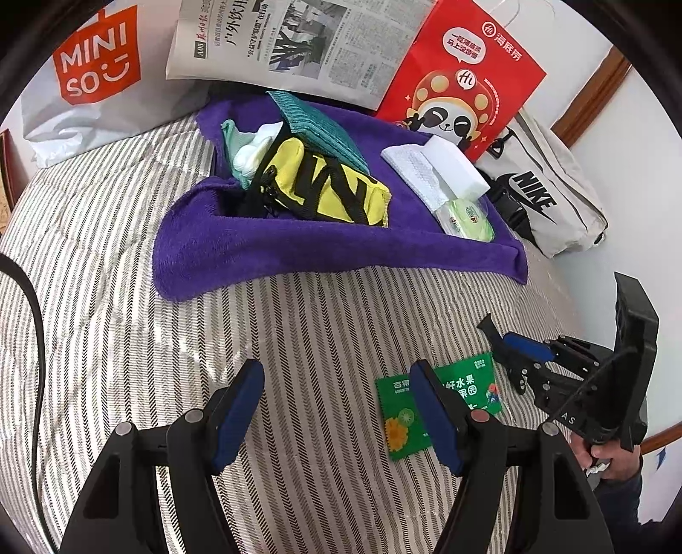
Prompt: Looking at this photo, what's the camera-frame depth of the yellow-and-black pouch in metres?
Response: 0.178

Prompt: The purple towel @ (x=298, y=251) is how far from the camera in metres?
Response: 0.159

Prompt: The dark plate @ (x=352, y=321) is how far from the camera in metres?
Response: dark plate not visible

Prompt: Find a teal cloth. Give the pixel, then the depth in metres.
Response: (x=316, y=124), 0.174 m

